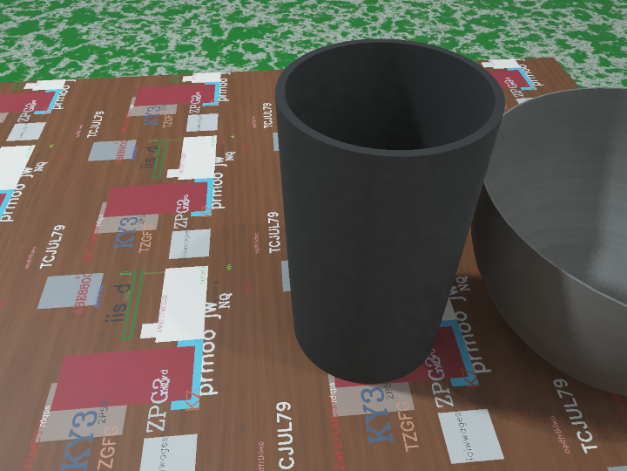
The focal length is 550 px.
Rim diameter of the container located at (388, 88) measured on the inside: 9 centimetres
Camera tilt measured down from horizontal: 44°
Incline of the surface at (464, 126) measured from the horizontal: 89°
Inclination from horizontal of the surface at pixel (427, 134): 89°
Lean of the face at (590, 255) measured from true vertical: 90°
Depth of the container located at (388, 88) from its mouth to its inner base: 17 centimetres
